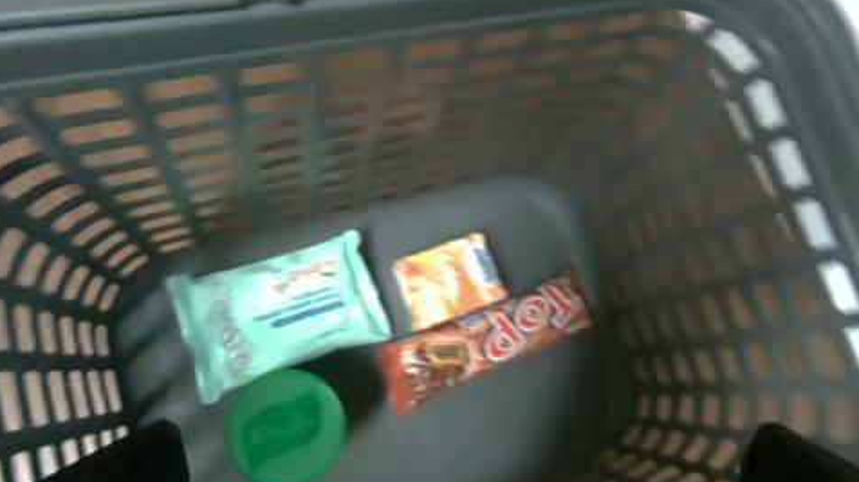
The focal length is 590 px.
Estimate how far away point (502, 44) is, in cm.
27.7
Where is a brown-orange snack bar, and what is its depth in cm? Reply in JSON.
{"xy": [517, 327], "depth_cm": 44.9}
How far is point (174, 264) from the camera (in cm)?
40.3
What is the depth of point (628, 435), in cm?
44.7
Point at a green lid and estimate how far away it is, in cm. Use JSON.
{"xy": [287, 419], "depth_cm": 32.8}
